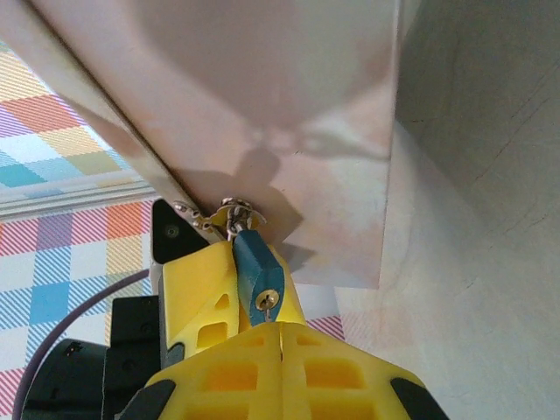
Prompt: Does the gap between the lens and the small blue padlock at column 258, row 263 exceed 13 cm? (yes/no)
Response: No

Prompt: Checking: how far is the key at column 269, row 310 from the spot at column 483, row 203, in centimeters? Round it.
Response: Estimated: 14 cm.

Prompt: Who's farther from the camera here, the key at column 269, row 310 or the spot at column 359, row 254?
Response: The spot at column 359, row 254, by depth.

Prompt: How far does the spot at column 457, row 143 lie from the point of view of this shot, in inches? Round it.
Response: It's about 8 in away.

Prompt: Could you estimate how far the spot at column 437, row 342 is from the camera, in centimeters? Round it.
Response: Approximately 26 cm.

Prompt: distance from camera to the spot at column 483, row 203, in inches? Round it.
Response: 7 in from the camera.

